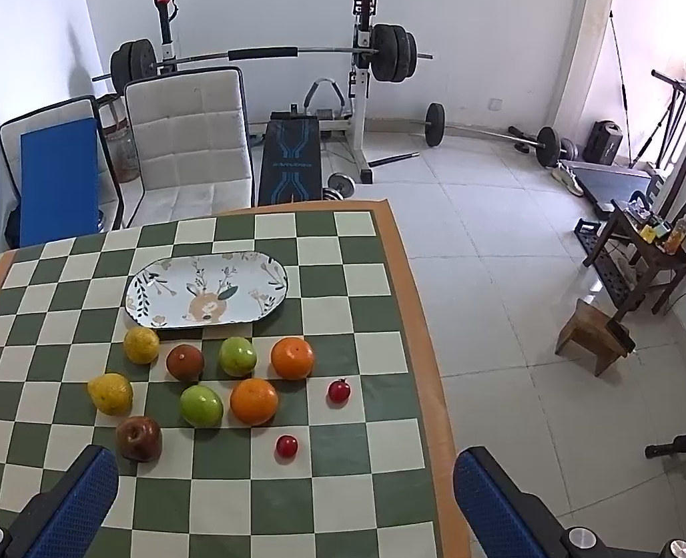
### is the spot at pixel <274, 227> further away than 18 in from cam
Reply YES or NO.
YES

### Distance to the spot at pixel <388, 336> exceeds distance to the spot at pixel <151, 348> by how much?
I'd say 3.7 in.

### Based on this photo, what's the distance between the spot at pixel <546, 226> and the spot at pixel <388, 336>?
Estimated: 75.1 in.

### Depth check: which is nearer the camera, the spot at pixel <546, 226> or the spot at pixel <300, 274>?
Going with the spot at pixel <300, 274>.

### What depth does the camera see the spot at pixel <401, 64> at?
Depth: 72.9 in.

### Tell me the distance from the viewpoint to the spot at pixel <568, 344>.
I'd estimate 63.0 in.

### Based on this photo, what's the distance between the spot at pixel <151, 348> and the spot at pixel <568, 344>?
~65.3 in

